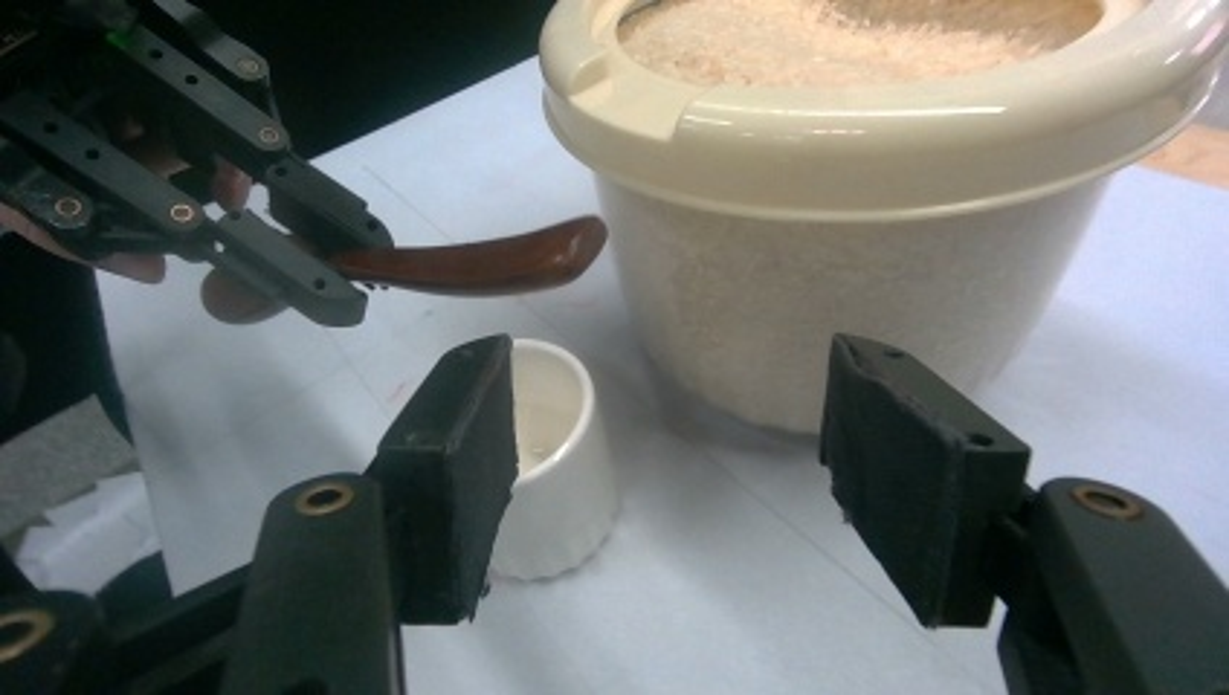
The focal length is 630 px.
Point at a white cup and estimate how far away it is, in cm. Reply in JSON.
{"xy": [560, 514], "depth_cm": 20.5}
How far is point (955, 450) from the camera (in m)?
0.070
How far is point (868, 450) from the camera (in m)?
0.088
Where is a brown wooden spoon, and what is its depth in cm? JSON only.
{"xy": [485, 273], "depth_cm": 15.4}
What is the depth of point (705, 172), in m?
0.155
